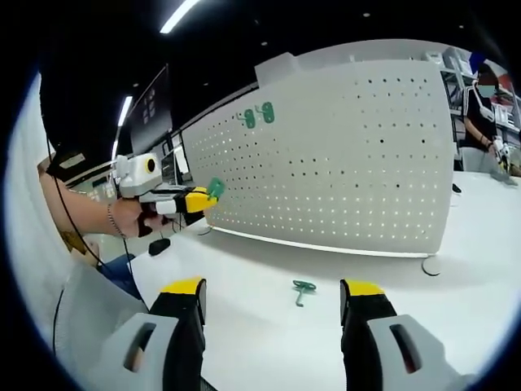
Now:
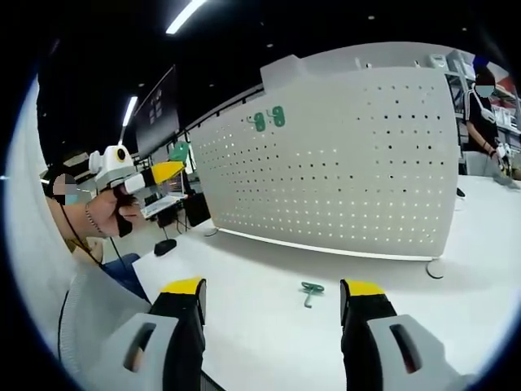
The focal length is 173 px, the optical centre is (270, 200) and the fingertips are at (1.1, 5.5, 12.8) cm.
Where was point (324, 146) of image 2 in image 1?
[315, 141]
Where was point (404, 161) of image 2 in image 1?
[397, 155]
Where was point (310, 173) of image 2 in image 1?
[301, 169]
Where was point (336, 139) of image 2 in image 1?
[327, 134]
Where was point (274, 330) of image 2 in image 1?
[267, 329]
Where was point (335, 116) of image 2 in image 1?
[326, 110]
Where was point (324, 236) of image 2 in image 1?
[316, 233]
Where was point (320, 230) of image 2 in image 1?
[312, 227]
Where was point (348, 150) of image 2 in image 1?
[340, 145]
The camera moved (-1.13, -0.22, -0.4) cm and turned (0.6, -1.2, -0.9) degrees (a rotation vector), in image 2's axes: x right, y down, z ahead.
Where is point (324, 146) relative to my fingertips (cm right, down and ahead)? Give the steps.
In image 1: (315, 141)
Lens distortion: small
Corrected for the turn = (315, 141) rotated by (-0.6, 1.2, 0.9) degrees = (320, 143)
Parallax in x = 320 - 324 = -4 px, too small to triangulate
Depth ~ 29.9 cm
Right of the camera ~ 10.1 cm
Down from the camera ~ -10.1 cm
Offset = (right, down, depth) - fingertips = (10.1, -10.1, 29.9) - (1.1, 5.5, 12.8) = (9.0, -15.6, 17.1) cm
Between the fingers? no
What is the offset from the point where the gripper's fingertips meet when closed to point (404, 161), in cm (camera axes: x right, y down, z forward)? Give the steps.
In image 1: (397, 155)
Lens distortion: too large to triangulate
Depth ~ 22.0 cm
Right of the camera ~ 22.8 cm
Down from the camera ~ -6.5 cm
Offset = (right, down, depth) - fingertips = (22.8, -6.5, 22.0) - (1.1, 5.5, 12.8) = (21.7, -12.0, 9.2) cm
Between the fingers? no
